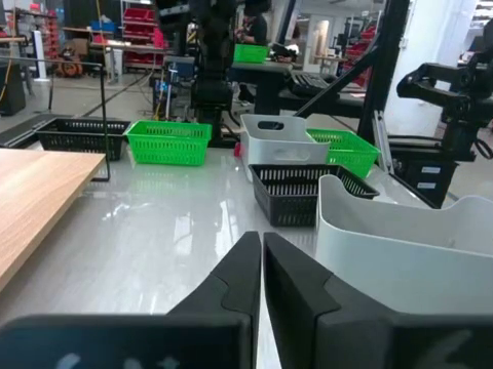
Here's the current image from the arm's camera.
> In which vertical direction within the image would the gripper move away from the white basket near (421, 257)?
up
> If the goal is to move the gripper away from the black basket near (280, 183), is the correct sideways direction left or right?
left
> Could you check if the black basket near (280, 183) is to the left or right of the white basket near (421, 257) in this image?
left
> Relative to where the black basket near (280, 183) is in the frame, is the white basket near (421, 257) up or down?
down
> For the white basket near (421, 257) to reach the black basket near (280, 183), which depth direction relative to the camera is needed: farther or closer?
farther
